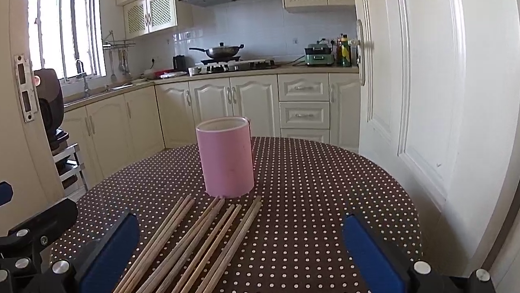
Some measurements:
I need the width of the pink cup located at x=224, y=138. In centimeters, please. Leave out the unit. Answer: 7.2
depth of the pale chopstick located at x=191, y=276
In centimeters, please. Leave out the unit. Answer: 22.4
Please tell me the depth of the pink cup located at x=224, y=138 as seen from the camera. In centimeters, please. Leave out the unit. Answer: 33.2
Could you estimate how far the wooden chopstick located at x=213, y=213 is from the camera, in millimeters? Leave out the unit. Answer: 321
